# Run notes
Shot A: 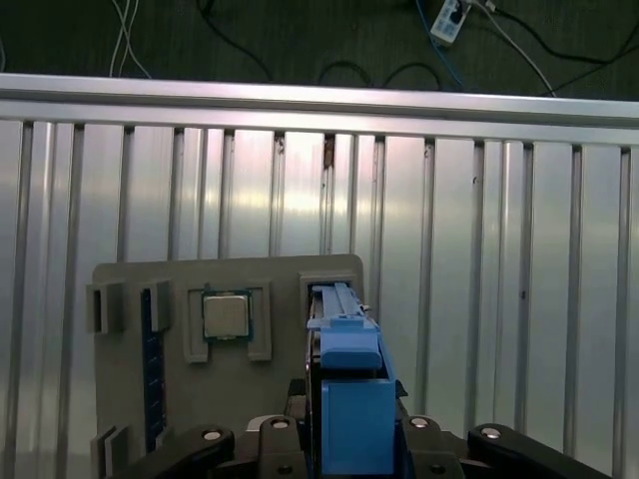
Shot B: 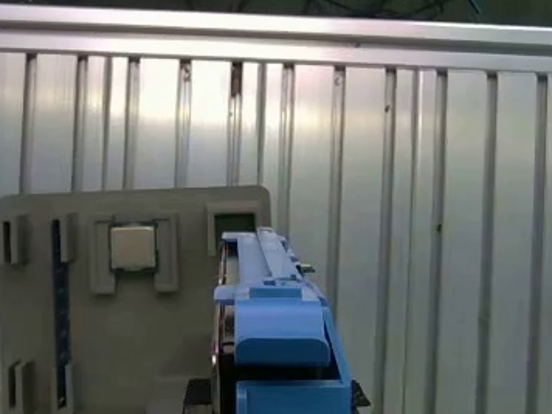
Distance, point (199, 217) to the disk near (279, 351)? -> 35.1 cm
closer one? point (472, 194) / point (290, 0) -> point (472, 194)
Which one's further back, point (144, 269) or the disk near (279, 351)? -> point (144, 269)
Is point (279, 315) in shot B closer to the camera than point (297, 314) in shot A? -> yes
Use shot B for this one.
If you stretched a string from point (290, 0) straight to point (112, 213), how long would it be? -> 97.9 cm
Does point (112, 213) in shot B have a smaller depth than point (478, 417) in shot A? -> no
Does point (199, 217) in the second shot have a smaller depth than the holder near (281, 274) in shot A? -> no
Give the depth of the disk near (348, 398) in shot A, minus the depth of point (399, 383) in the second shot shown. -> -37.6 cm
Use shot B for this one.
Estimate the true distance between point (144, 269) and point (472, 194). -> 25.8 cm
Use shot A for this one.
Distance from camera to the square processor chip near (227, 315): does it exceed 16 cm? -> yes
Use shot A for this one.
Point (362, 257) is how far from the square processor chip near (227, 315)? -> 11.2 cm
